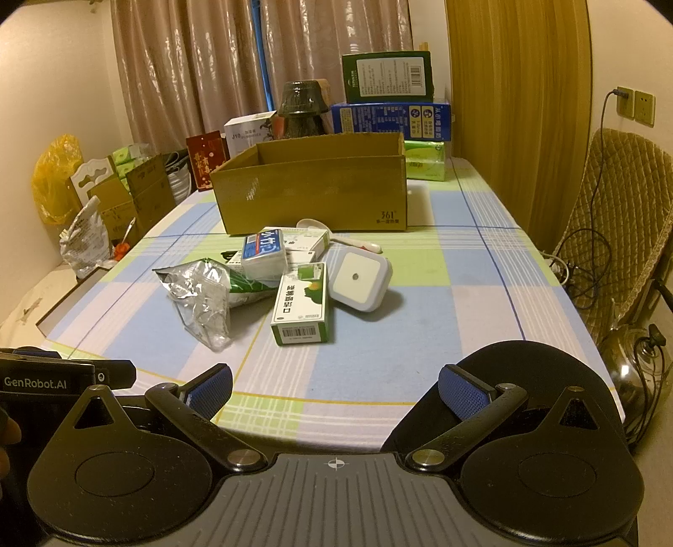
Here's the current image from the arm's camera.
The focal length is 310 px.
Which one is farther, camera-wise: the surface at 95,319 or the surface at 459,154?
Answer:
surface at 459,154
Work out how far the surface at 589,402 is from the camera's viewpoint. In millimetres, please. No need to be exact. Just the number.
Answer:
61
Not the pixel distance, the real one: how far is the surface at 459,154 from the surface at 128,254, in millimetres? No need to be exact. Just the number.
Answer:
938
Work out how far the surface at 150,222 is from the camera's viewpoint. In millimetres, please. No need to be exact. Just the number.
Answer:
1259
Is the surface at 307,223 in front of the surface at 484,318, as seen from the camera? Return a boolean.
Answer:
false
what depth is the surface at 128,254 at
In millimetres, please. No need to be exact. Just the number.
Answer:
567
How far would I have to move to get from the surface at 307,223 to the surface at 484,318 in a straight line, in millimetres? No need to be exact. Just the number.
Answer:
326
